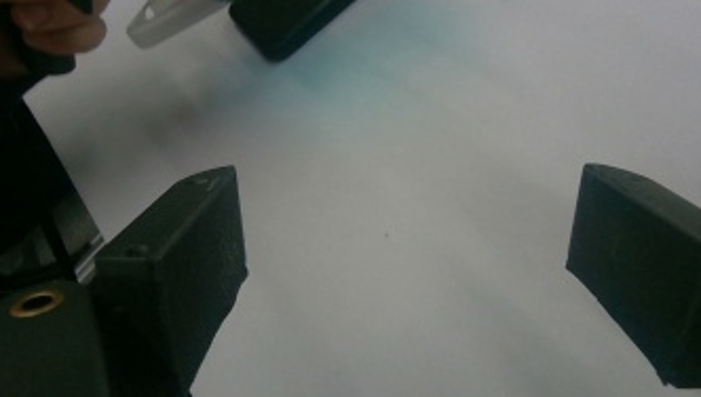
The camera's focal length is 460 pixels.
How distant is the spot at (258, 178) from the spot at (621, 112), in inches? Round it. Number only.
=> 7
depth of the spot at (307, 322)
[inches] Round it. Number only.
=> 8
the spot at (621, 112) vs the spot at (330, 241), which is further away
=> spot at (330, 241)
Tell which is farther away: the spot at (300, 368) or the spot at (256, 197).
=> spot at (256, 197)
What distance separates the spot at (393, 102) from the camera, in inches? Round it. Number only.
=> 9
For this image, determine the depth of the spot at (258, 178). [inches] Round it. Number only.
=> 10
